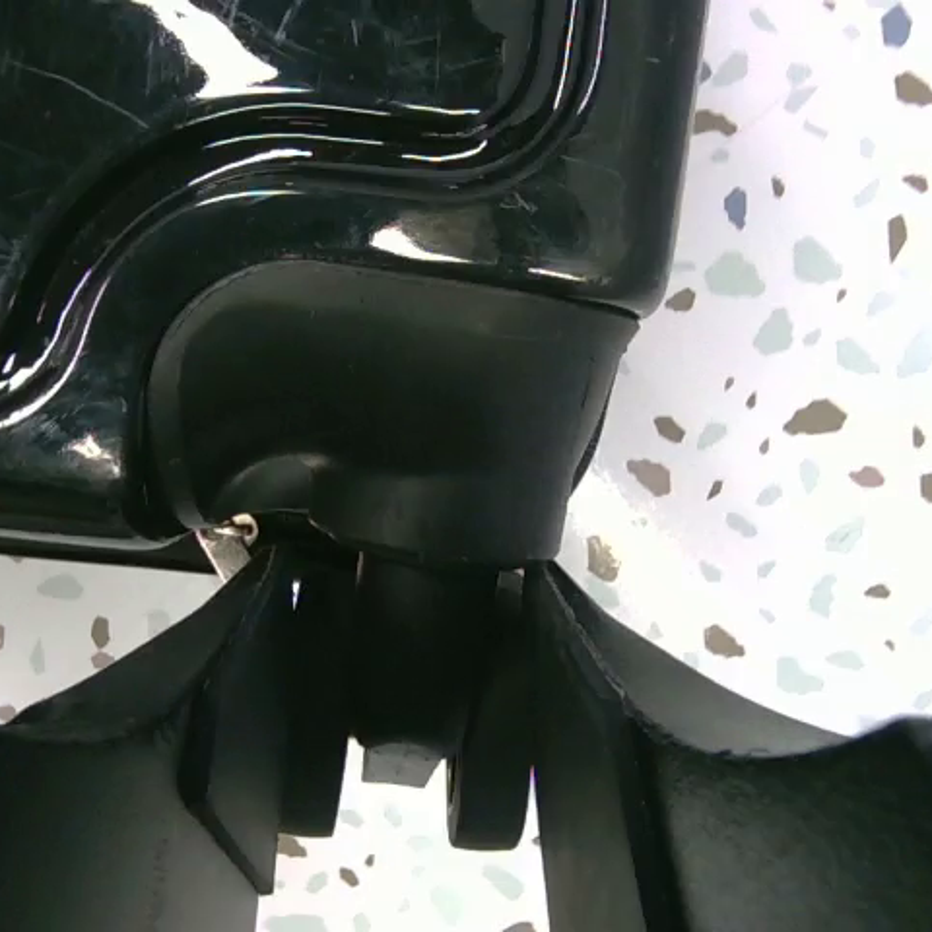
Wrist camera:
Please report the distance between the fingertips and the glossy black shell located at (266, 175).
7.8 centimetres
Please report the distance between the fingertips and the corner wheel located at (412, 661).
2.8 centimetres
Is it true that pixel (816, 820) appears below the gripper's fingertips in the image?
yes
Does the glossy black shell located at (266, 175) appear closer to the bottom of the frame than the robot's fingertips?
no
